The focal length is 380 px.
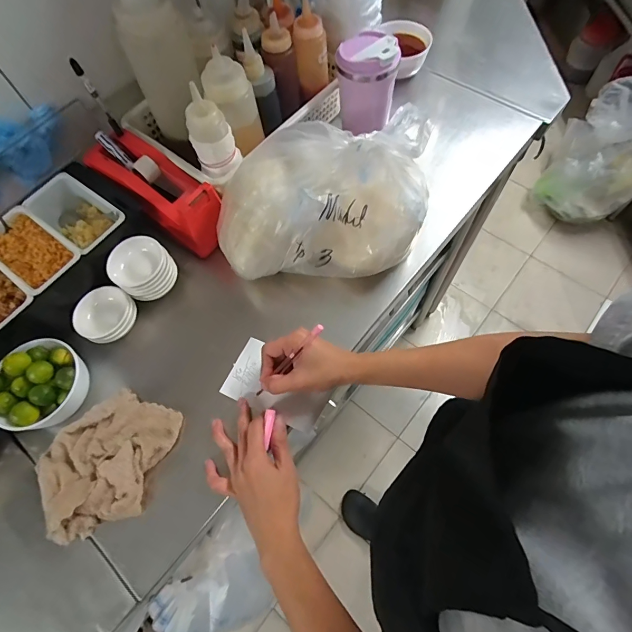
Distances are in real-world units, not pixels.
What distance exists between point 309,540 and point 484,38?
1309 mm

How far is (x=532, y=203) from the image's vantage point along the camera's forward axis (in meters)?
1.477

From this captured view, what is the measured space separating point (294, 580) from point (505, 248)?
4.687 ft

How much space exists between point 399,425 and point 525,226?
91.4 cm

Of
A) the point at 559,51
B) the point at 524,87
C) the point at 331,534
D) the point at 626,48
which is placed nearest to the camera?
the point at 524,87

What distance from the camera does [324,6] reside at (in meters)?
0.544

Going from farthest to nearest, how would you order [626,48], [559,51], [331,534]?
[559,51] > [626,48] > [331,534]

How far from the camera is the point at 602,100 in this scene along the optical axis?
4.021 ft

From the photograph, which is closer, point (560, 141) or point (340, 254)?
point (340, 254)

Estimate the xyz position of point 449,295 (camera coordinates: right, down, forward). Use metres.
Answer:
(0.501, -0.078, 1.413)

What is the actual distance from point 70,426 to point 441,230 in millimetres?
856

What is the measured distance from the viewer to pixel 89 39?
49.3 centimetres

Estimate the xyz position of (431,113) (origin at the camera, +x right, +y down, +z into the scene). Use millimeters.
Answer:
(223, -390, 725)

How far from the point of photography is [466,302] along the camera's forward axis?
1.404m

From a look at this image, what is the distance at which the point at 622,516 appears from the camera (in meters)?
0.201

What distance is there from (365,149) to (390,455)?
104.2 centimetres

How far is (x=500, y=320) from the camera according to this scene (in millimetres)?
1396

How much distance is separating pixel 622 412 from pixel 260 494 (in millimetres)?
306

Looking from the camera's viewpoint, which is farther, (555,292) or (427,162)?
(555,292)

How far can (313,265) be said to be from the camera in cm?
47.9

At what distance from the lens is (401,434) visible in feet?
4.021

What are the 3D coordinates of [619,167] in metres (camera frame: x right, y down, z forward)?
(0.951, -0.465, 1.182)

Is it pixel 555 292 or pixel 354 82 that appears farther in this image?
pixel 555 292
